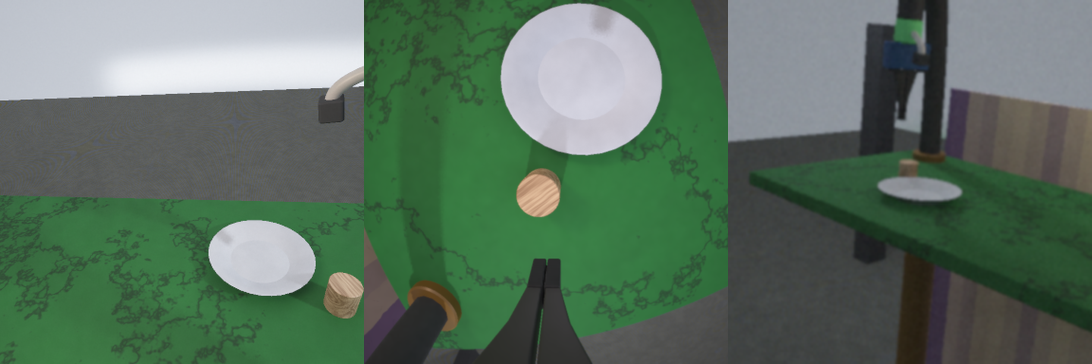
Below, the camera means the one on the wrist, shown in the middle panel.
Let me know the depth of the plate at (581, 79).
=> Close to 0.239 metres.
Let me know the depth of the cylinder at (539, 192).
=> Close to 0.223 metres.
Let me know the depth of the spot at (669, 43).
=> Close to 0.224 metres.
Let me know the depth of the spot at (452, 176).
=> Close to 0.274 metres.
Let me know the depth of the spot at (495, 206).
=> Close to 0.276 metres.
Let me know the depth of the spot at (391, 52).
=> Close to 0.251 metres.
